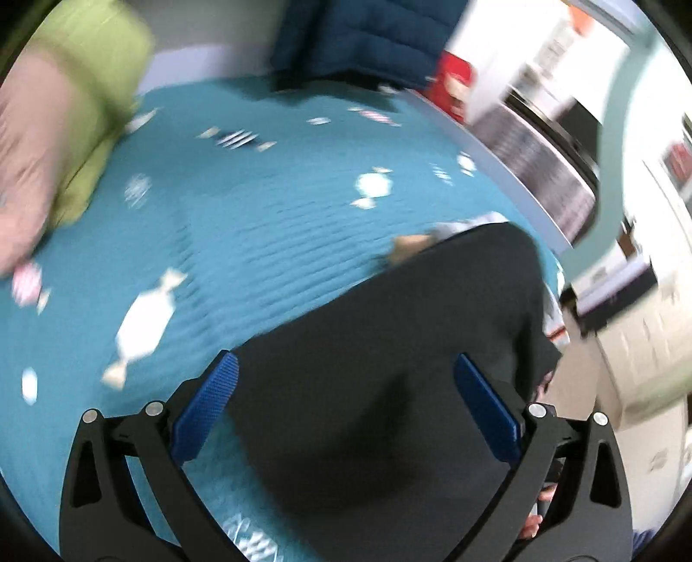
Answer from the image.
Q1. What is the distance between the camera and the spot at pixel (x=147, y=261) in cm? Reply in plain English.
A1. I'd estimate 28.7 cm.

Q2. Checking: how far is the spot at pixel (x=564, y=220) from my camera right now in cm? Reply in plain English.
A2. Depth: 73.9 cm.

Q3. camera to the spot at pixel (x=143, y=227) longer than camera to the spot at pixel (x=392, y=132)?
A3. no

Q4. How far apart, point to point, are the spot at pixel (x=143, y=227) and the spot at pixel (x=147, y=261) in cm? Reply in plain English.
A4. It's about 6.6 cm.

